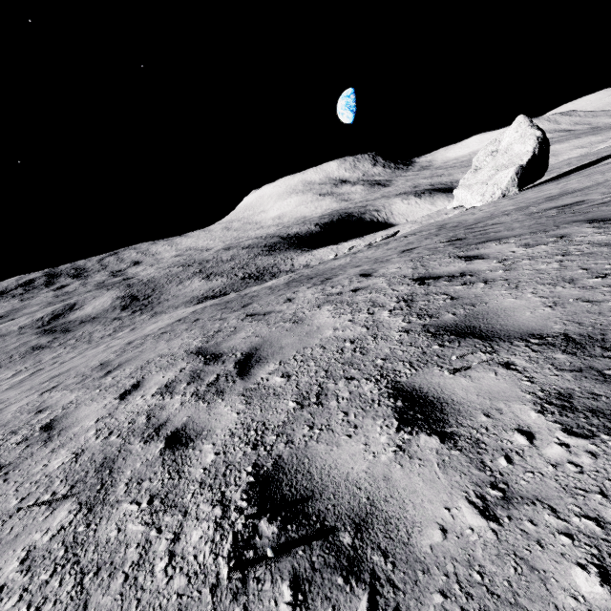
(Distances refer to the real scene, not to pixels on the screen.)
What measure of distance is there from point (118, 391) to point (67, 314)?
302 feet

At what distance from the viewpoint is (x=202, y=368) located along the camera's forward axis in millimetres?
4289

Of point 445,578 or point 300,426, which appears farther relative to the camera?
point 300,426

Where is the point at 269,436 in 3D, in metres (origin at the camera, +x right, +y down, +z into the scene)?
(-0.26, 0.96, 2.24)

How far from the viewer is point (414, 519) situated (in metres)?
1.36

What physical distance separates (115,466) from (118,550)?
3.38 ft

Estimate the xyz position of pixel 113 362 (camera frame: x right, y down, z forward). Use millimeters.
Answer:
(-4708, 1390, 7477)

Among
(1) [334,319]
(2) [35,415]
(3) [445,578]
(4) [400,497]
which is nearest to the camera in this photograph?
(3) [445,578]

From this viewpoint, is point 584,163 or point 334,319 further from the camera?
point 584,163

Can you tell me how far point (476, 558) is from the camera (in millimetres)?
1157

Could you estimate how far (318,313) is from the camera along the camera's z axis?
5223mm

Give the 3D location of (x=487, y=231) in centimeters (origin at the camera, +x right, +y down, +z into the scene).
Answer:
(471, -192, 791)

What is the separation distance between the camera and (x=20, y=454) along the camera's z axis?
11.4 feet

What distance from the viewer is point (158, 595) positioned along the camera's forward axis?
1.38 m

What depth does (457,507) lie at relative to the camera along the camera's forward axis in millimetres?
1357

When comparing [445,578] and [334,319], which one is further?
[334,319]

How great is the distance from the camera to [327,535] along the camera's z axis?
1413 millimetres

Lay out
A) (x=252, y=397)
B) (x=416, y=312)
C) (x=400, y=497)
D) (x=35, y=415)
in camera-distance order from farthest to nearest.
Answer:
(x=35, y=415)
(x=416, y=312)
(x=252, y=397)
(x=400, y=497)

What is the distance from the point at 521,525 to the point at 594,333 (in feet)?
5.69

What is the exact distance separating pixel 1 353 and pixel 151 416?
6818 centimetres

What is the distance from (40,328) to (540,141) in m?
89.1

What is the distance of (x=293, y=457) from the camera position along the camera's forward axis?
6.44ft

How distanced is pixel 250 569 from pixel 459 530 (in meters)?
0.93
